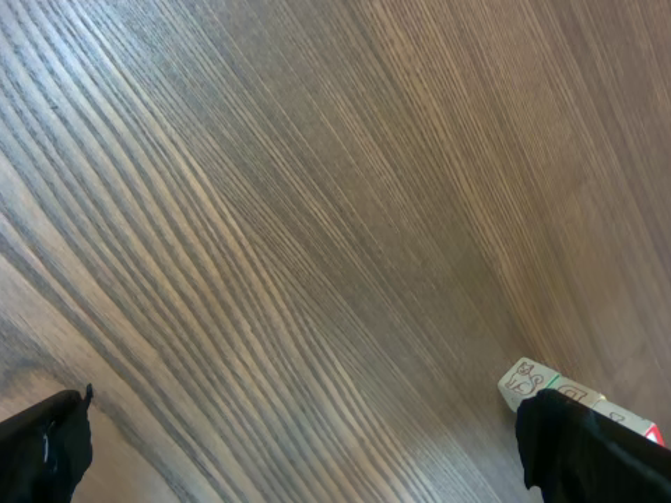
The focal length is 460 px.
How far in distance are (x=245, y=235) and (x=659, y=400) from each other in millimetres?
405

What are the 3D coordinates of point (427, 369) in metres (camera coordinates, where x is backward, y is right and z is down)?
(-0.297, 0.059, 0.076)

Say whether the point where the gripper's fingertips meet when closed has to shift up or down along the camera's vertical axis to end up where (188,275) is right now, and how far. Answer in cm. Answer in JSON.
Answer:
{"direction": "up", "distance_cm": 2.2}

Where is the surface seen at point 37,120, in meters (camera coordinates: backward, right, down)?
(-0.186, -0.128, -0.056)

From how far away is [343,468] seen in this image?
0.924 feet

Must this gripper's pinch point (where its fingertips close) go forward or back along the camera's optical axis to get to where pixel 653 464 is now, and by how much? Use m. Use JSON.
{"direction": "back", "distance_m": 0.030}

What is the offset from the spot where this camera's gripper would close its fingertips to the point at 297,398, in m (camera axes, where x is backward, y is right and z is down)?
(-0.166, -0.016, 0.051)

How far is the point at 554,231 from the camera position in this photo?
0.325 m

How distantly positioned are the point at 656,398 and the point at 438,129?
0.332 metres

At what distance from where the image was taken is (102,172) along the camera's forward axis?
0.200 meters

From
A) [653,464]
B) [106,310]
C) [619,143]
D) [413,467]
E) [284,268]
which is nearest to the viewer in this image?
[653,464]

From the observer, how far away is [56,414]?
8.1cm

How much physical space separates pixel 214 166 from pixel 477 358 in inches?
8.44

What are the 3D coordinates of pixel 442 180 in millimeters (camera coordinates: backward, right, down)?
(-278, 64, -43)

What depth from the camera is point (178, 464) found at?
237mm

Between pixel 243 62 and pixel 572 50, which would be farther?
pixel 572 50

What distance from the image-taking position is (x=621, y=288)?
367 millimetres

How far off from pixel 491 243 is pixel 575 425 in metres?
0.232

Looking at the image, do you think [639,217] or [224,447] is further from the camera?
[639,217]

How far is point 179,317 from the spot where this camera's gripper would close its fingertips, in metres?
0.149

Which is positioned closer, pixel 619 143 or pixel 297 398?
pixel 297 398

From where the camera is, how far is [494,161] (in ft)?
0.961

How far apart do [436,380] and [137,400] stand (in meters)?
0.184

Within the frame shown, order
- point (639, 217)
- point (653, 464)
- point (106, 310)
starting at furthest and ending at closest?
point (639, 217) > point (106, 310) > point (653, 464)

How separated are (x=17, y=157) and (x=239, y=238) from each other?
0.103 m

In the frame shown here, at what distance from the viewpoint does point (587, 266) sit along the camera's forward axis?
34.6 centimetres

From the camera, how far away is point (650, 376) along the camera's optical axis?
15.83 inches
